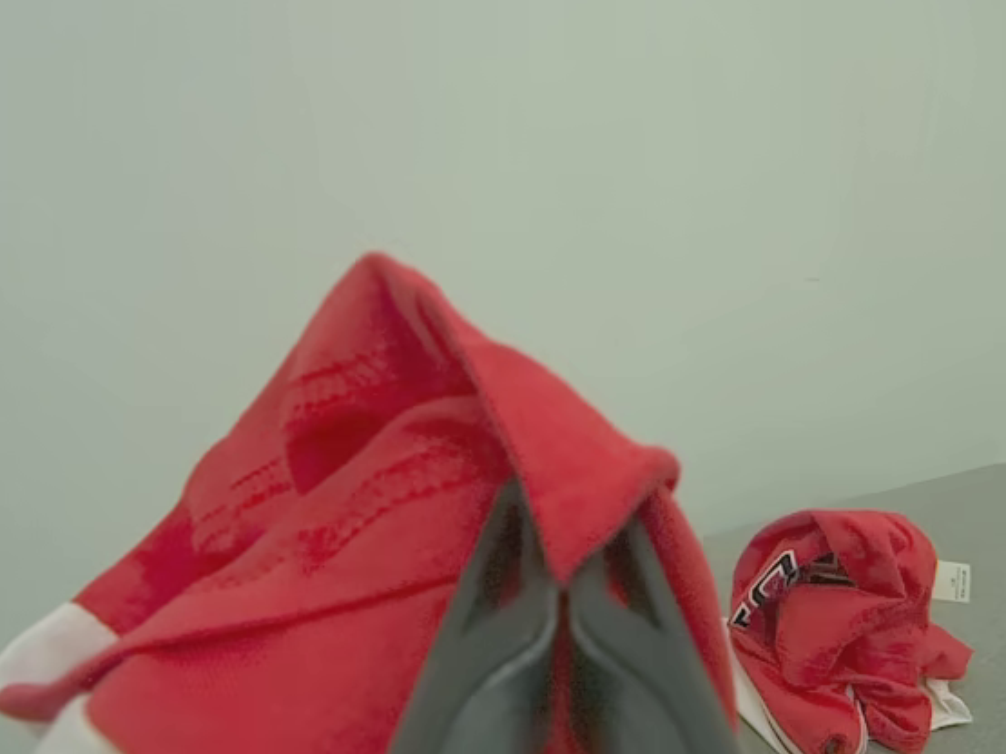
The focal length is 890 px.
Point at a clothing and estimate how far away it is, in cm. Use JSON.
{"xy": [847, 653], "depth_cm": 54.5}
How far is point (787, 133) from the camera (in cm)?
108.9
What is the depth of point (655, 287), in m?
1.034
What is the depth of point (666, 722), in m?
0.070
